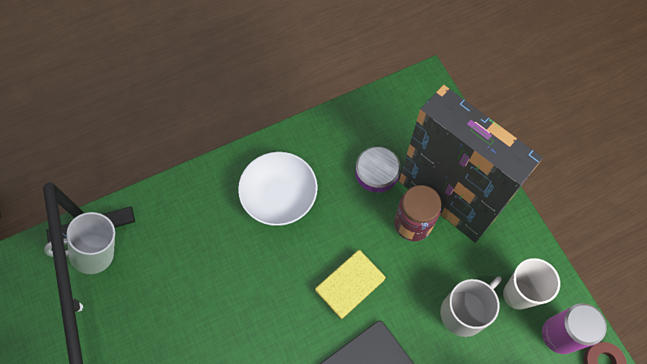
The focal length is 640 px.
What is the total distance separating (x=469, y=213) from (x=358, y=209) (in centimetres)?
21.2

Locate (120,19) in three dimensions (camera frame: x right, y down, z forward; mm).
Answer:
(-798, -640, 2501)

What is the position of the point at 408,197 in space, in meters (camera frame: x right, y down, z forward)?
(0.145, 0.027, 1.091)

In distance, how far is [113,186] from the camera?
2.237m

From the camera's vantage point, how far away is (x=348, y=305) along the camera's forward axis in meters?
1.116

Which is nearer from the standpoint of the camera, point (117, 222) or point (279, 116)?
point (117, 222)

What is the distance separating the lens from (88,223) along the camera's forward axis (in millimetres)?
1088

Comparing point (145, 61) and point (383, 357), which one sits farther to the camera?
point (145, 61)

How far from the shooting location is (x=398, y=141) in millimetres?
1261

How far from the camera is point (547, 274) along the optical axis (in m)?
1.072

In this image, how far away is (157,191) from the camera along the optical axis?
1222 mm

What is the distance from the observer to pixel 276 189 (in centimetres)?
121.9

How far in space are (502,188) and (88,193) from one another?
1.676m

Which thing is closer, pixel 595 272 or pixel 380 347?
pixel 380 347

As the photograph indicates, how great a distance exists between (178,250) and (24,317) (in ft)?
0.953

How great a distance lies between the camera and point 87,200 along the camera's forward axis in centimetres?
221.8

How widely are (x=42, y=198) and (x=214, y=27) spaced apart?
0.901 metres
